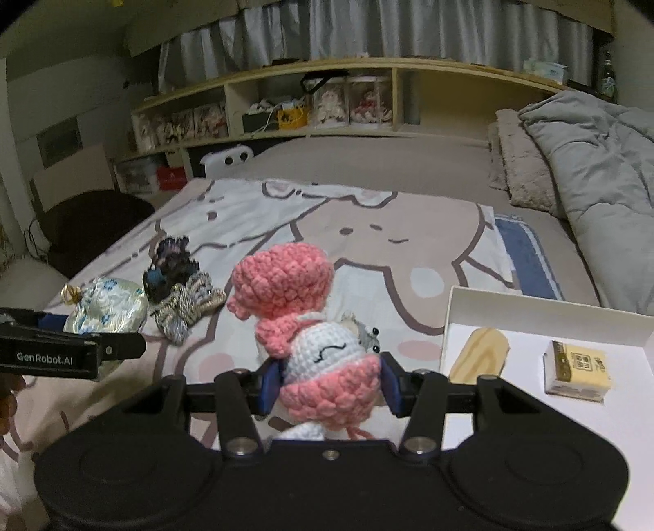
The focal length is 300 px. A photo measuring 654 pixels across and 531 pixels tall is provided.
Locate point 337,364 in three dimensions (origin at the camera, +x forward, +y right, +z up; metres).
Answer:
(0.122, 0.001, -0.033)

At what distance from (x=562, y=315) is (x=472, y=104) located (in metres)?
1.128

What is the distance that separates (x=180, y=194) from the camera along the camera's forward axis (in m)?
0.665

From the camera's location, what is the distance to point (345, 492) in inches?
1.73

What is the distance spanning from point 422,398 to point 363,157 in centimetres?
86.1

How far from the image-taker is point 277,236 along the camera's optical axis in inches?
19.41

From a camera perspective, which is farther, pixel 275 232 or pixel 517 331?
pixel 275 232

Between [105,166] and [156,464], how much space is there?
205.7 centimetres

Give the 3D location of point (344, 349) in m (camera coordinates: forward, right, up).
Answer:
(0.126, 0.005, -0.027)

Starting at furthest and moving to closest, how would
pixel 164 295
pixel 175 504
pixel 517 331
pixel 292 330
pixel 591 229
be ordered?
pixel 591 229 > pixel 164 295 > pixel 517 331 > pixel 292 330 > pixel 175 504

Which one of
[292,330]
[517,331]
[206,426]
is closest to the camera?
[292,330]

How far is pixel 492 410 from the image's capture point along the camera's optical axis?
0.066m

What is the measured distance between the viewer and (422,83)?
3.430 feet

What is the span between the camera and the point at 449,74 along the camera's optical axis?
3.192 feet

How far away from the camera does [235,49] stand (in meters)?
1.179

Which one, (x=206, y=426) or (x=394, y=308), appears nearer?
(x=206, y=426)

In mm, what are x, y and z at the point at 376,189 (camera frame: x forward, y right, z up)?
(653, 94, 209)

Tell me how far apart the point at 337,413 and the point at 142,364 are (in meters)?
0.278

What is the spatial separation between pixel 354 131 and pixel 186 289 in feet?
3.115

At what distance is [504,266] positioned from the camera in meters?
0.383

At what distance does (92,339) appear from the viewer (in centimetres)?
13.1

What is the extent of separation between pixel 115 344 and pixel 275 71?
1.174 metres

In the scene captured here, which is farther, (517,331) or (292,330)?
(517,331)
